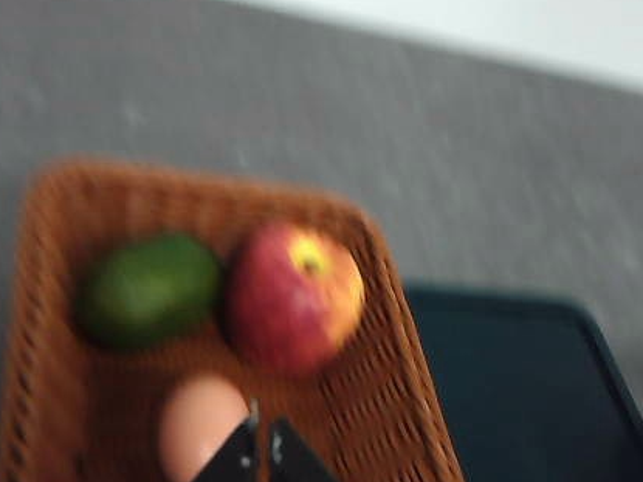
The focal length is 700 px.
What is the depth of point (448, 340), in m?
0.459
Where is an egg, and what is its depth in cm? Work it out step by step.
Location: (197, 425)
Endpoints: (161, 460), (228, 383)
Span in the image = √((228 − 161)² + (460 − 383)²) = 102 px
Actual span ≈ 4.8 cm
Distance from the camera = focal length × actual span / span in the image = 700 × 4.8 / 102 = 32.9 cm
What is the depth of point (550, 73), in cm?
75.6
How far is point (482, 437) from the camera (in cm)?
41.8
